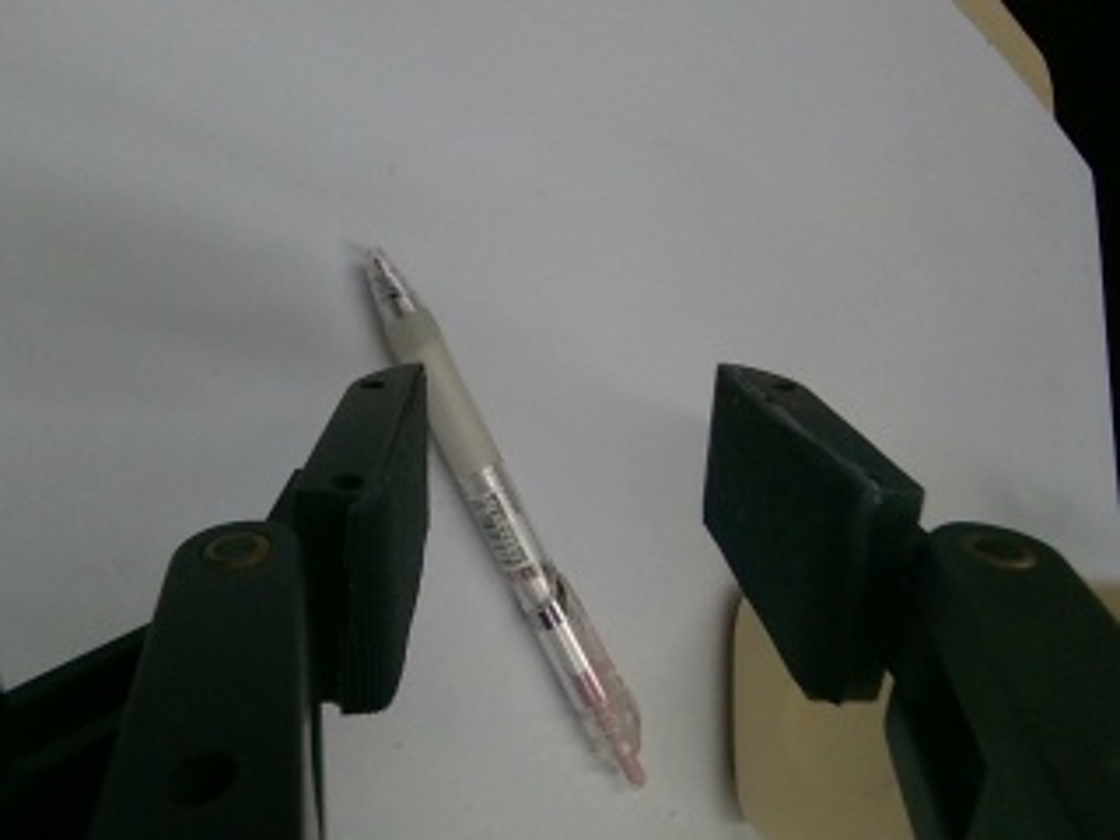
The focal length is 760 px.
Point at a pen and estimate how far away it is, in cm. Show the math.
Location: (505, 516)
Endpoints: (364, 250), (643, 784)
Size in pixels = sqrt((643 - 364)^2 + (784 - 250)^2) = 602 px
Physical size: about 15.2 cm
Distance from the camera = focal length * physical size / size in pixels = 760 * 15.2 / 602 = 19.2 cm
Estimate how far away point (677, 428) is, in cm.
23.4
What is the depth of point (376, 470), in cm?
8.1
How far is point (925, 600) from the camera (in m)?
0.072
